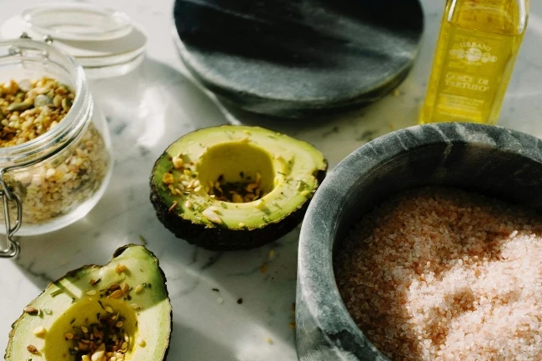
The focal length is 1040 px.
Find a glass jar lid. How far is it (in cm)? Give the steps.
Position in the image: (84, 36)
Edges: (11, 17), (144, 52)
Size in the image = √((144 - 11)² + (52 - 17)²) = 138 px
Actual size ≈ 8.9 cm
Distance from the camera = focal length · actual size / size in the image = 1040 · 8.9 / 138 = 67.1 cm
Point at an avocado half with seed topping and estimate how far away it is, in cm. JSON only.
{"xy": [91, 342], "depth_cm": 54.5}
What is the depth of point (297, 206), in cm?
56.5
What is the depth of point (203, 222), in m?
0.559
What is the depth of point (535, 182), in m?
0.547
